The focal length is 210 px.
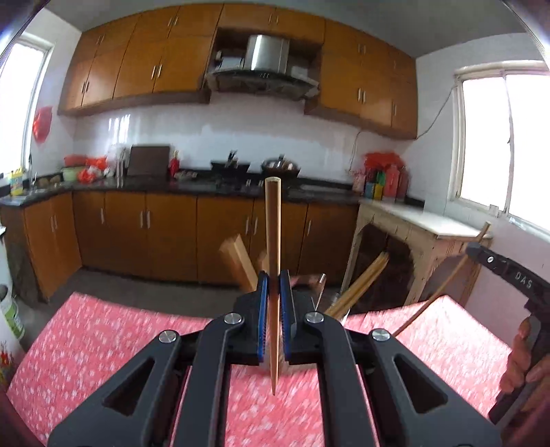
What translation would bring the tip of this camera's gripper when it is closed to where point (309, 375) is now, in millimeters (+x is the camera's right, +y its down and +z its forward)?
(65, 247, 186)

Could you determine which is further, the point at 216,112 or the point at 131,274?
the point at 216,112

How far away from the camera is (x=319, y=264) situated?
164.3 cm

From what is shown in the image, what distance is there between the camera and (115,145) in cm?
151.9

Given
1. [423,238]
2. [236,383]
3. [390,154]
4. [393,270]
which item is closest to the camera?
[236,383]

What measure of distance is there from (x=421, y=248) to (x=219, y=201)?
4.019 feet

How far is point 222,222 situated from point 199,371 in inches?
54.98

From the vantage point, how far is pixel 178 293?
4.614 feet

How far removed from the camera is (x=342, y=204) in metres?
1.510

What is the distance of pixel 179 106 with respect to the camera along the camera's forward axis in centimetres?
161.2

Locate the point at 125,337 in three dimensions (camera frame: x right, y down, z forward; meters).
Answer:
(-0.308, 0.236, 0.309)

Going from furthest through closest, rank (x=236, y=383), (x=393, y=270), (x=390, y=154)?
1. (x=390, y=154)
2. (x=393, y=270)
3. (x=236, y=383)

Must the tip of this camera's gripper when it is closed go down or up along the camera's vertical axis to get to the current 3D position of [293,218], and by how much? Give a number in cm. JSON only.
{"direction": "up", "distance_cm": 7.1}

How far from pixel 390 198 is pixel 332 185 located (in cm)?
59.9

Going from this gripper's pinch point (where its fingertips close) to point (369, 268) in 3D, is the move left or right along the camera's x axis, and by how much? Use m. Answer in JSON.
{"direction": "right", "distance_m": 0.166}

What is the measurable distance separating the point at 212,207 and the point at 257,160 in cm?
74.4

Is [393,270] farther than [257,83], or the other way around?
[257,83]

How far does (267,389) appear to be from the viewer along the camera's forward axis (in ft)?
0.919

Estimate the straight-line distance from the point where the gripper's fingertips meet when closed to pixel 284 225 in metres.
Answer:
1.356

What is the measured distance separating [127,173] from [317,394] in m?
2.124

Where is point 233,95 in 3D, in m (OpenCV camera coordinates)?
(-0.372, -1.174, 1.670)

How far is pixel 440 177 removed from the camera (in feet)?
4.693

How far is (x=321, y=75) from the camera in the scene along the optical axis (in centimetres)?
138.6

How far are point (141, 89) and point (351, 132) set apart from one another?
79.04 inches

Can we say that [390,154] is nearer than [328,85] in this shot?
No

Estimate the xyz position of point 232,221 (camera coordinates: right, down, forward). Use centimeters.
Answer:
(-28.1, -1.4, 141.5)

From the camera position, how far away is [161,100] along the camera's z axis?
1434 millimetres
